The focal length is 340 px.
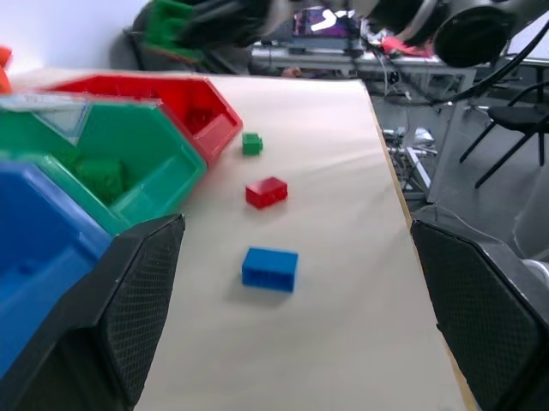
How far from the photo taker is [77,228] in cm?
15.6

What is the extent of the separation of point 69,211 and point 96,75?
0.870 feet

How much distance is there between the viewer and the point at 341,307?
18.9 centimetres

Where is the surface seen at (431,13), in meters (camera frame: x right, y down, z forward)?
(0.141, -0.172, 0.296)

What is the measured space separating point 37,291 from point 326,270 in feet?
0.50

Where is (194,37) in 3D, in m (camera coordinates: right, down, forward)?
(-0.051, -0.110, 0.217)

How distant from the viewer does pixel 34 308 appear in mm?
127

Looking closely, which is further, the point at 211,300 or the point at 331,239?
the point at 331,239

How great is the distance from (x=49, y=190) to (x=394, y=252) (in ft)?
0.68

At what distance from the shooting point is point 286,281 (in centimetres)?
19.7

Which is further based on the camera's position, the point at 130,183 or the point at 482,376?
the point at 130,183

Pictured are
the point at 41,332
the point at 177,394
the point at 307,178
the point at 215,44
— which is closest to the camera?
the point at 41,332

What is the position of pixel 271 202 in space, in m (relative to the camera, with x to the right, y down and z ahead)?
(-0.001, -0.003, 0.285)

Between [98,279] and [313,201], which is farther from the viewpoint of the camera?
[313,201]

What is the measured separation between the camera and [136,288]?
2.61 inches

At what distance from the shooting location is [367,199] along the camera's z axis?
0.30 meters

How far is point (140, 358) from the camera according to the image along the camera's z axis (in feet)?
0.22

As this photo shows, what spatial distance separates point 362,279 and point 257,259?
0.217 feet

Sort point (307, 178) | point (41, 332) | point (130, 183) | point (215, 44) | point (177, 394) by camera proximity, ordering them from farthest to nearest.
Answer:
1. point (307, 178)
2. point (130, 183)
3. point (215, 44)
4. point (177, 394)
5. point (41, 332)

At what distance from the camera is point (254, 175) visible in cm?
33.7

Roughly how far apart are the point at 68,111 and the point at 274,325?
231mm

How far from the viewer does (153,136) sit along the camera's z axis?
10.19 inches

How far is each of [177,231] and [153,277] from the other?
21 millimetres
